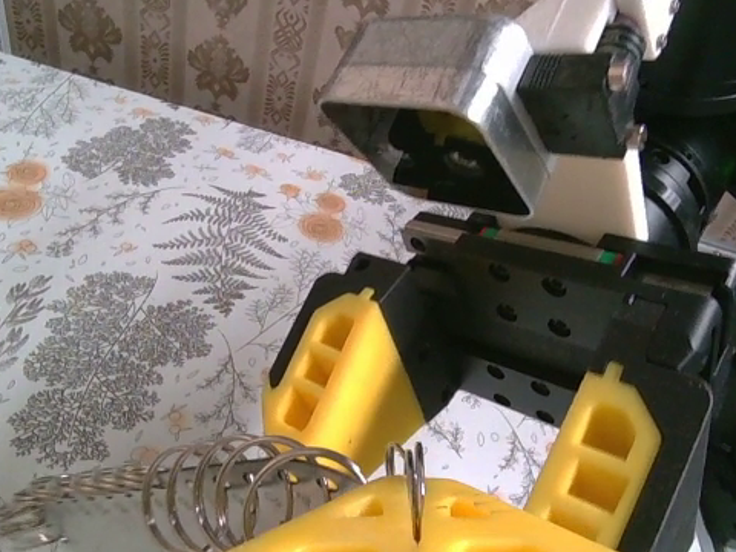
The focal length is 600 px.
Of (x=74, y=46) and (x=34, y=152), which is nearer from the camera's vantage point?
(x=34, y=152)

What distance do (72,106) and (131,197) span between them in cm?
15.2

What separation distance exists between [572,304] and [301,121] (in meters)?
0.591

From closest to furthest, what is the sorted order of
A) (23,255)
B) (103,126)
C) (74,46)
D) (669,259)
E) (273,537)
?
(273,537) → (669,259) → (23,255) → (103,126) → (74,46)

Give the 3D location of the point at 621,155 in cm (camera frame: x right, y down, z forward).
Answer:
(5.1, -2.4, 11.6)

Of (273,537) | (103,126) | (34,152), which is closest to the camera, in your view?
(273,537)

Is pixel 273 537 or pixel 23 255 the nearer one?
pixel 273 537

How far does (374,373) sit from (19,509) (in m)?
0.241

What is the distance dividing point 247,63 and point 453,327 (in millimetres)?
558

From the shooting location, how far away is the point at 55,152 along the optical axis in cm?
52.9

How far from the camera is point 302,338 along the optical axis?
171 mm

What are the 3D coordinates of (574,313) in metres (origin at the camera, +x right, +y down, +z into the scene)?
(0.053, 0.010, 0.149)

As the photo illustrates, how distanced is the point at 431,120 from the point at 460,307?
7.4 cm

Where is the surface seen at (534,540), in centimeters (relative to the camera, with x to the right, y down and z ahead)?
(2.0, 3.1, 6.9)

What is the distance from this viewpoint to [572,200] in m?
0.149

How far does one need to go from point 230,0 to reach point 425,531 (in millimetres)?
650

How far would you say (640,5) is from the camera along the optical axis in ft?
0.361

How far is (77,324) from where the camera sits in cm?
39.9

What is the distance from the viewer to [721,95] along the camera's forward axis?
6.63 inches

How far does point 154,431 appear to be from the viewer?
353mm

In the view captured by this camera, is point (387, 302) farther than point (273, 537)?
Yes

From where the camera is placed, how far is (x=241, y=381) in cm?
39.4

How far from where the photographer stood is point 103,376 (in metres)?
0.374
